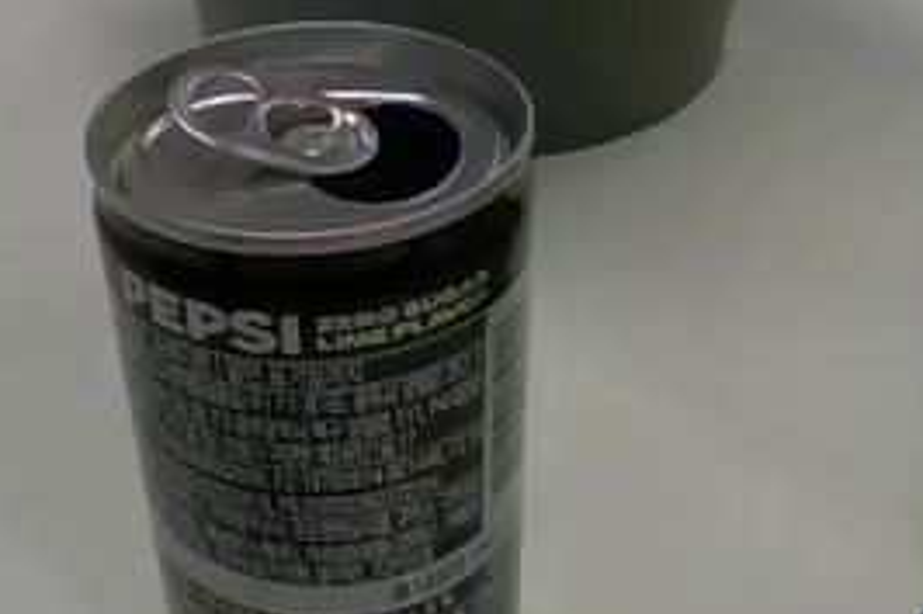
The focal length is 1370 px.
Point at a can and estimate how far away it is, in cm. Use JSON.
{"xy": [320, 296], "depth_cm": 14.3}
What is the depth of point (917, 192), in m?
0.336
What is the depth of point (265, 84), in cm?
17.0
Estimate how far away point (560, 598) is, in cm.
23.5
